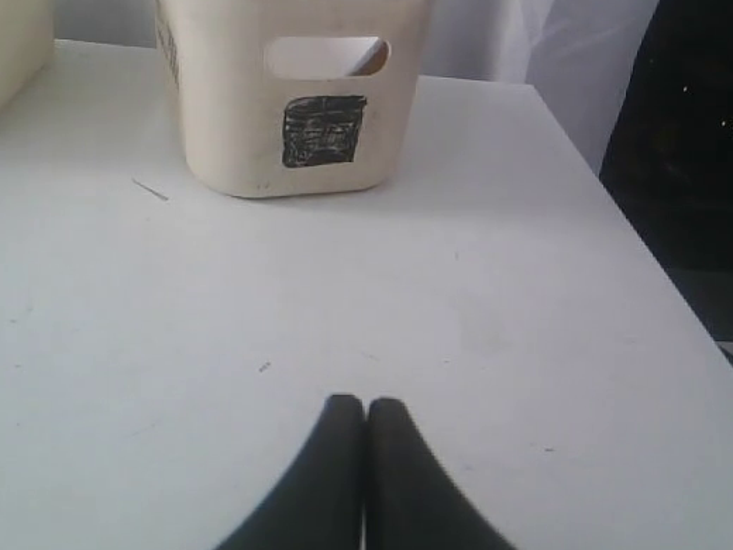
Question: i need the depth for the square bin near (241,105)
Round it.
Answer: It's roughly 43 cm from the lens.

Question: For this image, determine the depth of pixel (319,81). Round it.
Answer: 42 cm, roughly.

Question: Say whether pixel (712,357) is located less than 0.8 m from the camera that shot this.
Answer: yes

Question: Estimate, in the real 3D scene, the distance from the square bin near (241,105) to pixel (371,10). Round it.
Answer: Just about 10 cm.

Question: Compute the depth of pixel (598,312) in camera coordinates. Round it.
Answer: Roughly 43 cm.

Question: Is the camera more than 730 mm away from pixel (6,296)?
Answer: no

